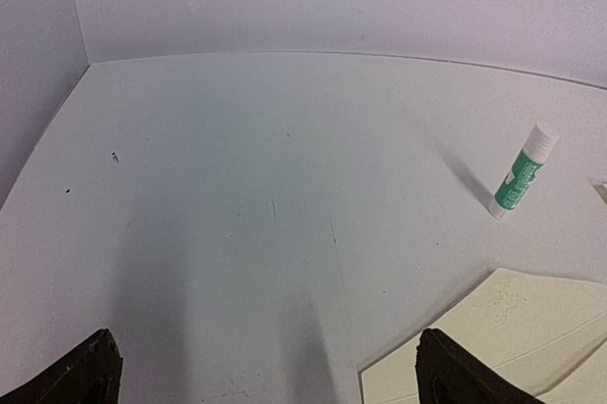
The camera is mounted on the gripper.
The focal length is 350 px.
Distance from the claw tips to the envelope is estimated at 7.3 inches.
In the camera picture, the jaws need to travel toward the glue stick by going up.
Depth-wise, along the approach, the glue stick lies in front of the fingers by 4.4 inches.
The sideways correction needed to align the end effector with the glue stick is 6.9 inches to the right.
